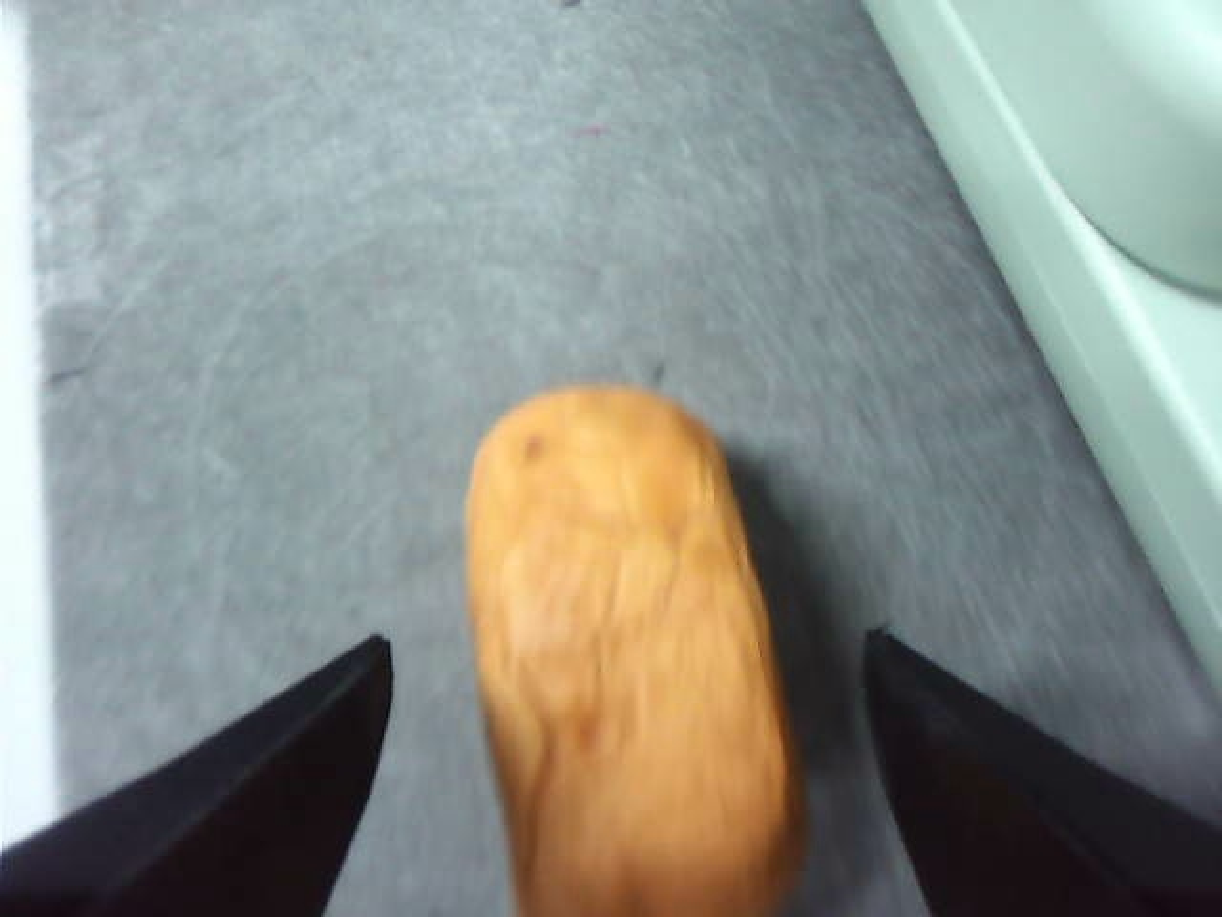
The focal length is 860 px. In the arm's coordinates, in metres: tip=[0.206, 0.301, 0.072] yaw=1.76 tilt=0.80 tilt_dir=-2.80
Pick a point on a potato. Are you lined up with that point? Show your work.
Potato: pixel (631, 652)
Going straight down, the gripper lands at: (633, 663)
Gap right in the image ~ -0.001 m
Gap up in the image ~ 0.001 m
Image right, in the arm's axes = (cos(yaw), sin(yaw)) = (cos(1.76), sin(1.76)) = (-0.188, 0.982)
Image up, in the arm's axes = (-sin(yaw), cos(yaw)) = (-0.982, -0.188)
Move = gap right * image right + gap up * image up = -0.001 * (-0.188, 0.982) + 0.001 * (-0.982, -0.188) = (-0.001, -0.001) m
New position = tip + move = (0.206, 0.301) + (-0.001, -0.001) = (0.205, 0.300) m
Length of the move = sqrt((-0.001)**2 + (-0.001)**2) = 0.001 m
Lined up (within 0.02 m)? 0.001 < 0.02, so yes
